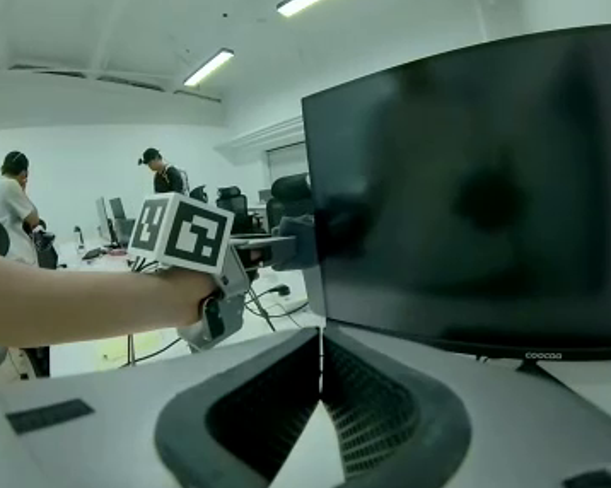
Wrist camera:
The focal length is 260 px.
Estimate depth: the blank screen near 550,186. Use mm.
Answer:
That's 186 millimetres.
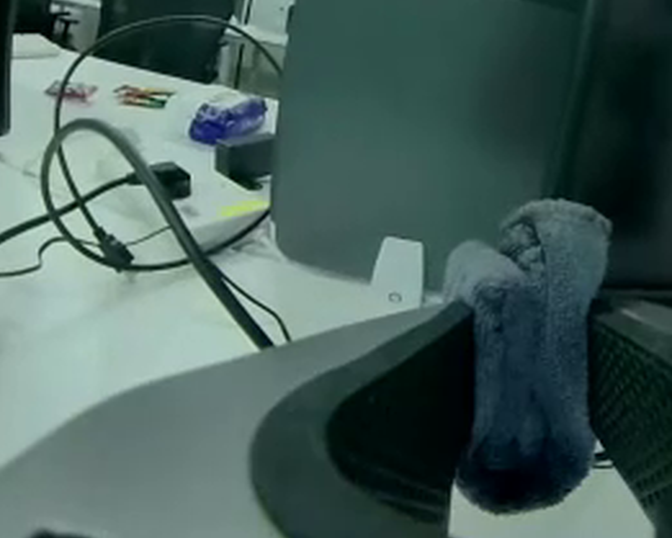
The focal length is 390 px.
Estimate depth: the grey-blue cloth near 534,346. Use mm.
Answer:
That's 91 millimetres.
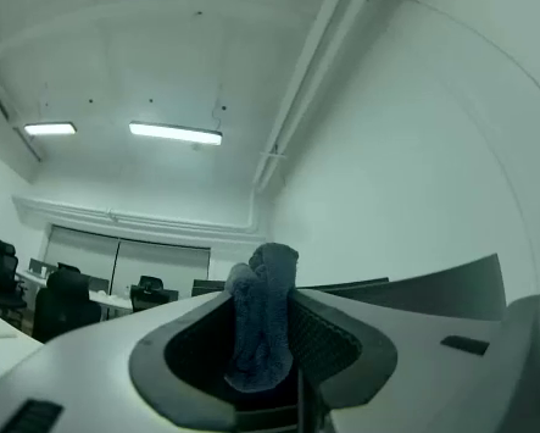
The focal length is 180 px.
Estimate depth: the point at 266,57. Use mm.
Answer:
That's 1601 millimetres.
